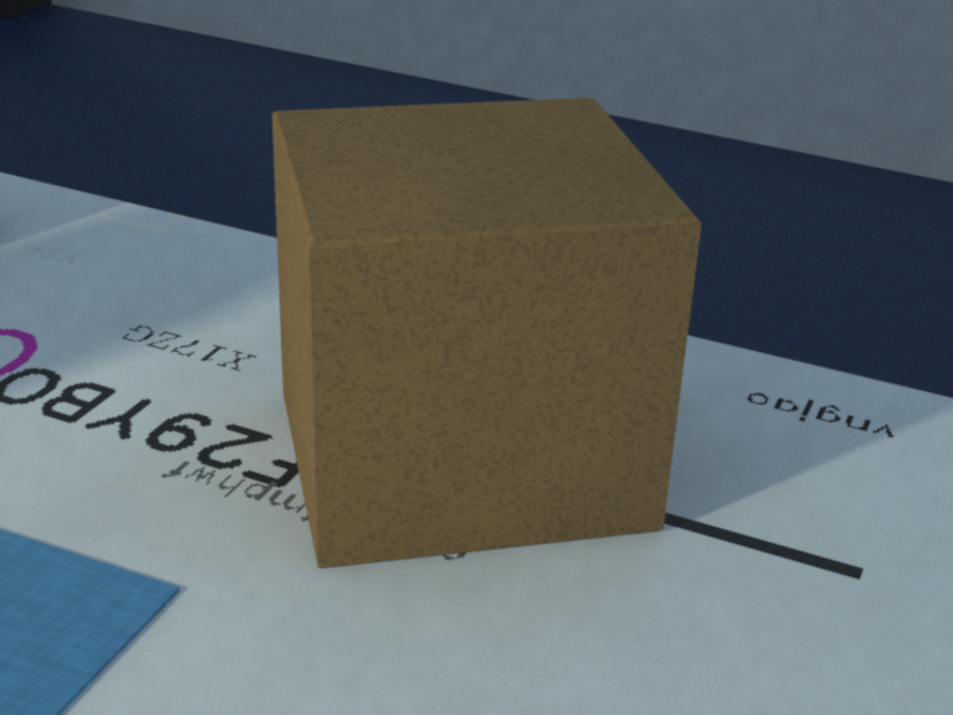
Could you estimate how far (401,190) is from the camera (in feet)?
0.834

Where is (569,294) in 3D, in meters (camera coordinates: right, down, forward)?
(0.016, -0.011, 0.249)

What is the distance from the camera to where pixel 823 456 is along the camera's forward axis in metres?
0.308

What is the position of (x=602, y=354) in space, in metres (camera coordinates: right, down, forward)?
(0.023, -0.001, 0.257)

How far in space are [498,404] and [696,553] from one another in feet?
0.174

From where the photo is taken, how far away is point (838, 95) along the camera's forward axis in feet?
8.735

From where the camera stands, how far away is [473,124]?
0.285m

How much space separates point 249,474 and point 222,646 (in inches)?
2.11

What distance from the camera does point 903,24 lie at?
2.553 metres

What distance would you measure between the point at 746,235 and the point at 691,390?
6.943 feet

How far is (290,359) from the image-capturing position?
292mm

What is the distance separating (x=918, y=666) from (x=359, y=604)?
0.101m

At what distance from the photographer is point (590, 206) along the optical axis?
0.251 metres

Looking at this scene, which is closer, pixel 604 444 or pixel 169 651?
pixel 169 651

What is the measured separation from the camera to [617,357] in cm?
25.8

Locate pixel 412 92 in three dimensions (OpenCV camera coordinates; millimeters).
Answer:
(-135, -560, 2968)

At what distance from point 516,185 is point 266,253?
145 mm

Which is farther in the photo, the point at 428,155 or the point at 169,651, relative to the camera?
the point at 428,155

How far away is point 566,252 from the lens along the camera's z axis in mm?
245

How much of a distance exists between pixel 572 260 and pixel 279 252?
7.9 centimetres
